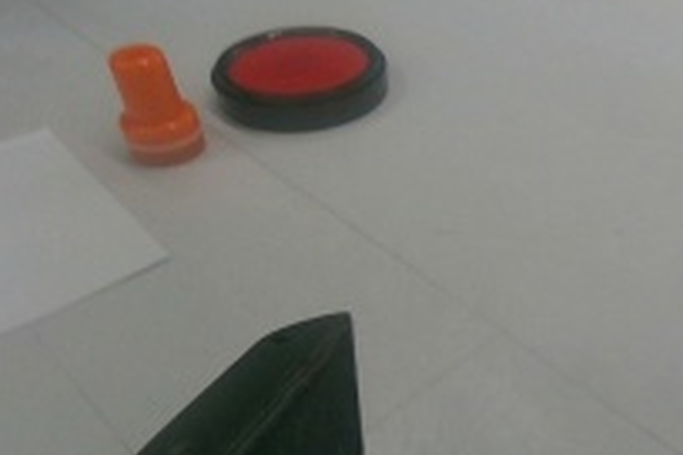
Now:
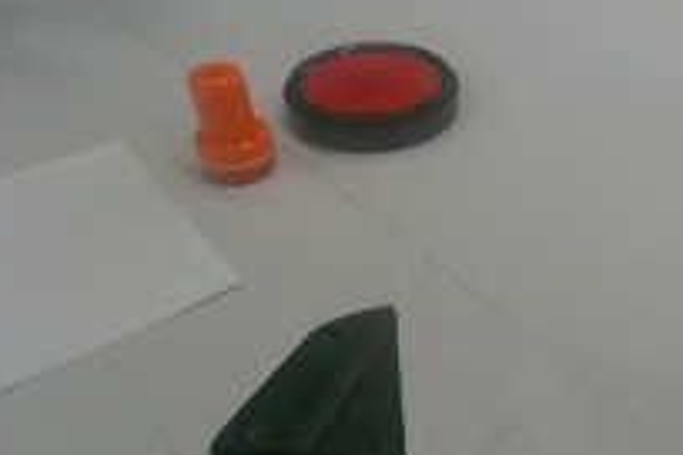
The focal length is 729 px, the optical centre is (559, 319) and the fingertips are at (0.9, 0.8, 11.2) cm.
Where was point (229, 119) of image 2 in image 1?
[153, 101]
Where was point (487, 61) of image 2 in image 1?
[416, 43]
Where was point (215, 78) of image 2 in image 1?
[137, 60]
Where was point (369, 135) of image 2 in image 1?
[298, 115]
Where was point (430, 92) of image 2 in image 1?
[358, 72]
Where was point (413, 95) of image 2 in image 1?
[341, 76]
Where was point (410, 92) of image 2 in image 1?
[337, 72]
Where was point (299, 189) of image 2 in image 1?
[228, 168]
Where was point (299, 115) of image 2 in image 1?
[226, 97]
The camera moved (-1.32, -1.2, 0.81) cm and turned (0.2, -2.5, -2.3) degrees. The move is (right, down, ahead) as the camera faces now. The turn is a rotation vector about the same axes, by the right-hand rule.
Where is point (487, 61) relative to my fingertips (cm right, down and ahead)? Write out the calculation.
Same point in image 1: (416, 43)
Lens distortion: small
Corrected for the turn = (416, 43) rotated by (-0.2, 2.5, 2.3) degrees = (460, 43)
Disparity in x = 460 − 487 = -27 px
Pixels from centre = 460 − 559 = -99 px
Depth = (focal length × move right − pixels from centre × move ahead) / disparity = (729 × (-1.32) − (-99) × 0.81) / (-27) = (-962.28 − (-80.19)) / (-27) = -882.09 / (-27) = 32.7 cm
Right of the camera = (x − centre x) × depth / focal length = (487 − 559) × 32.7 / 729 = -3.2 cm
Down from the camera = (y − centre y) × depth / focal length = (61 − 319) × 32.7 / 729 = -11.6 cm
Offset = (right, down, depth) − fingertips = (-3.2, -11.6, 32.7) − (0.9, 0.8, 11.2) = (-4.1, -12.4, 21.5) cm
Between the fingers? no
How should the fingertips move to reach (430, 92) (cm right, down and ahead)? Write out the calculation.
Same point in image 1: (358, 72)
Lens distortion: small
Corrected for the turn = (358, 72) rotated by (-0.2, 2.5, 2.3) degrees = (402, 70)
Disparity in x = 402 − 430 = -28 px
Pixels from centre = 402 − 559 = -157 px
Depth = (focal length × move right − pixels from centre × move ahead) / disparity = (729 × (-1.32) − (-157) × 0.81) / (-28) = (-962.28 − (-127.17)) / (-28) = -835.11 / (-28) = 29.8 cm
Right of the camera = (x − centre x) × depth / focal length = (430 − 559) × 29.8 / 729 = -5.3 cm
Down from the camera = (y − centre y) × depth / focal length = (92 − 319) × 29.8 / 729 = -9.3 cm
Offset = (right, down, depth) − fingertips = (-5.3, -9.3, 29.8) − (0.9, 0.8, 11.2) = (-6.2, -10.1, 18.6) cm
Between the fingers? no
